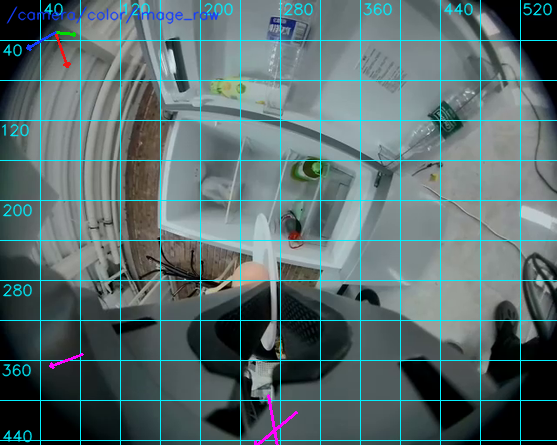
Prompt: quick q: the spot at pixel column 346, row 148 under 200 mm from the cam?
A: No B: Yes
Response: A

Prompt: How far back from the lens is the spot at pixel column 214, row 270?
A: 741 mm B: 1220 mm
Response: B

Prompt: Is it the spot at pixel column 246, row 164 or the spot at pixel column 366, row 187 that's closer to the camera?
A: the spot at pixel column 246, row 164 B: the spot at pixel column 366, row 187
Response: B

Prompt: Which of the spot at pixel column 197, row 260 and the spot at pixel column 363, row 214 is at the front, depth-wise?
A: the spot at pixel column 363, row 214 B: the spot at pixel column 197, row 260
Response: A

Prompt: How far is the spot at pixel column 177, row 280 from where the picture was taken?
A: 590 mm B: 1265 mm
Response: B

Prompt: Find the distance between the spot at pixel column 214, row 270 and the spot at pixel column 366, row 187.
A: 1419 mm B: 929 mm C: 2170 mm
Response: A

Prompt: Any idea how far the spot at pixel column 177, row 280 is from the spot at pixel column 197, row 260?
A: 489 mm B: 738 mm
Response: A

